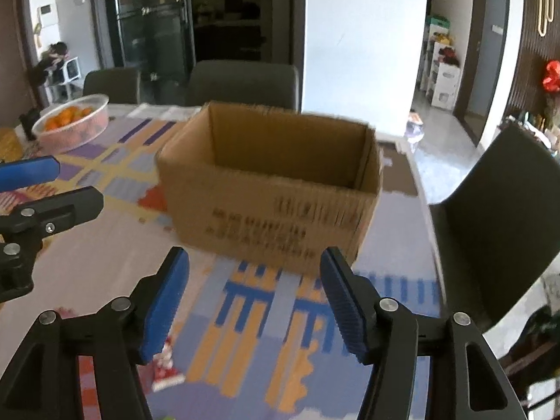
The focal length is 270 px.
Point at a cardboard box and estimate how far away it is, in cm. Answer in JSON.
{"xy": [259, 184], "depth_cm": 24.2}
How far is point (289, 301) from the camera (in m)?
0.292
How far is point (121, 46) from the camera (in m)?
1.686
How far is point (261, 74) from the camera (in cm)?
77.9
